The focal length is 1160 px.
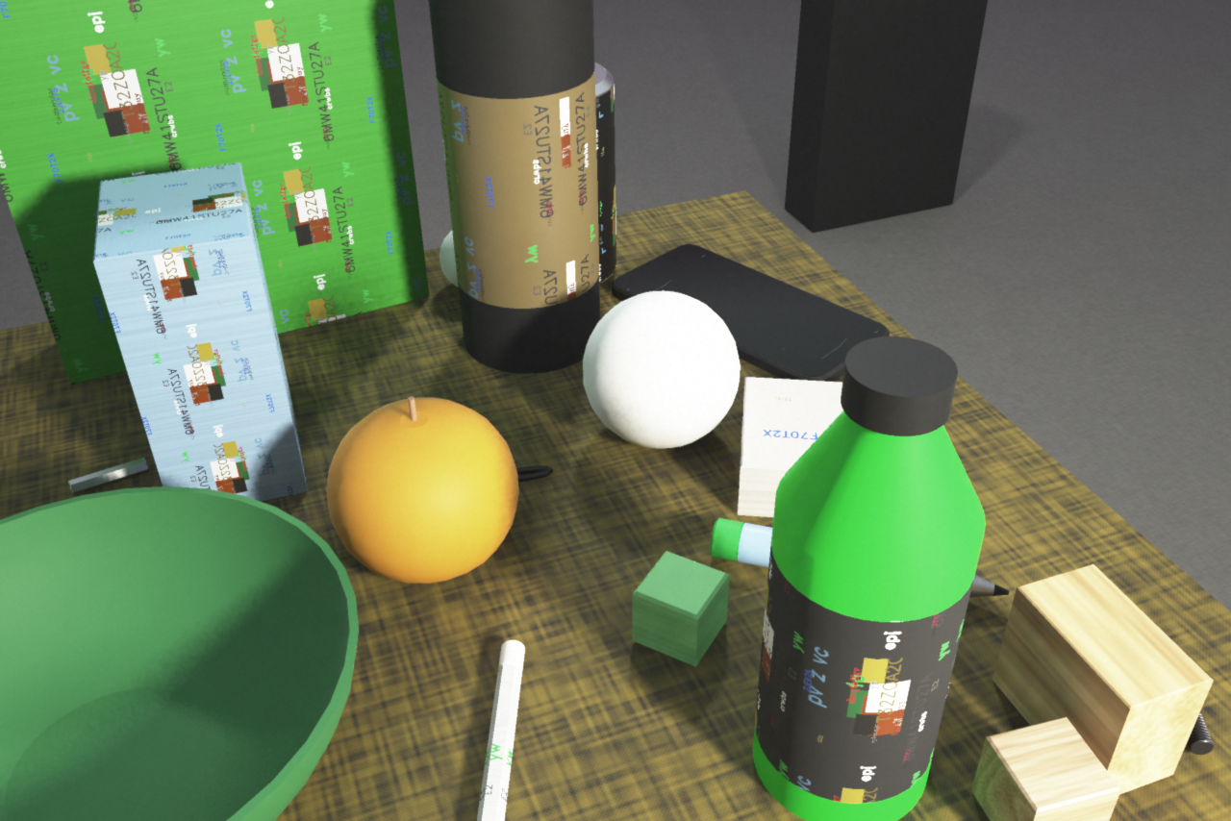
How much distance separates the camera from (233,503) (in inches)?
17.40

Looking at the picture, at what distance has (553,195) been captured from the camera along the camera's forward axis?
55.7 cm

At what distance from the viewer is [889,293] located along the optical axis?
1994 mm

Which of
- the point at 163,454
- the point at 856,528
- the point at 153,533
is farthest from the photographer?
the point at 163,454

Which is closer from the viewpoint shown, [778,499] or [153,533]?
[778,499]

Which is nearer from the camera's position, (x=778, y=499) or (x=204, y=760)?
(x=778, y=499)

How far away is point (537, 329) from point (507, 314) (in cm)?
1.7

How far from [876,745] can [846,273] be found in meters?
1.76

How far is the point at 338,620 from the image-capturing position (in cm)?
40.9

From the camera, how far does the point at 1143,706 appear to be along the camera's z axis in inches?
14.45

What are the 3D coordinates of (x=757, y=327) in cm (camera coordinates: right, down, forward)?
(7.7, -4.5, 63.2)

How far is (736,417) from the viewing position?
57.8 centimetres

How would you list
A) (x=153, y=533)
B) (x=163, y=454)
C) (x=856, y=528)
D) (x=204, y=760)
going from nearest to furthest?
1. (x=856, y=528)
2. (x=204, y=760)
3. (x=153, y=533)
4. (x=163, y=454)

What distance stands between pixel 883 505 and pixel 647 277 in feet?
1.25

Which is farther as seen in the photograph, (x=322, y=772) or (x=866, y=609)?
(x=322, y=772)

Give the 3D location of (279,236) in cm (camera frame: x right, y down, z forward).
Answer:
(-17.9, -9.3, 61.6)

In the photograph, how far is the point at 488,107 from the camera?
1.732 feet

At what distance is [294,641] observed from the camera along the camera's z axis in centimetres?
42.9

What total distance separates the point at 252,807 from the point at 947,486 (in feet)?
0.71

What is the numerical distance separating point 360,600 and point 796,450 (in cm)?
19.7

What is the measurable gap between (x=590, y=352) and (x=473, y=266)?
0.306ft

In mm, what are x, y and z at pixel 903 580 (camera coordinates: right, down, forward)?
(80, 47, 319)

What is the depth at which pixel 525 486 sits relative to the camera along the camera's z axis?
1.756 feet
